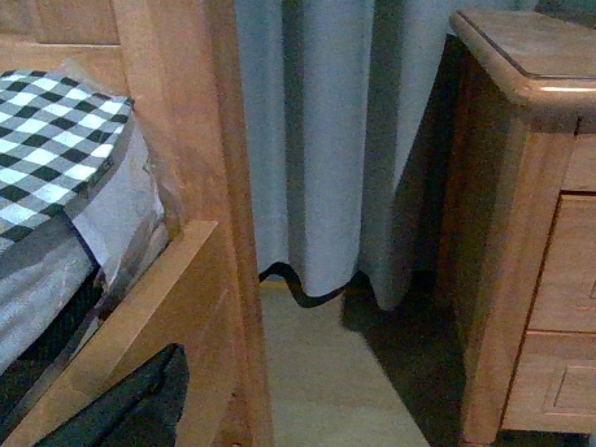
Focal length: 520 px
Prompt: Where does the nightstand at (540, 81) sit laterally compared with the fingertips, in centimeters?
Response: 12.7 to the right

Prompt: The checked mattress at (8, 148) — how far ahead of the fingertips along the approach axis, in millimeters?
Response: 175

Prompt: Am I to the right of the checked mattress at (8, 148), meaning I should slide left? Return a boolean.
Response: true

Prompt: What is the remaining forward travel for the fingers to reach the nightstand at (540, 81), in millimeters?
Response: 293

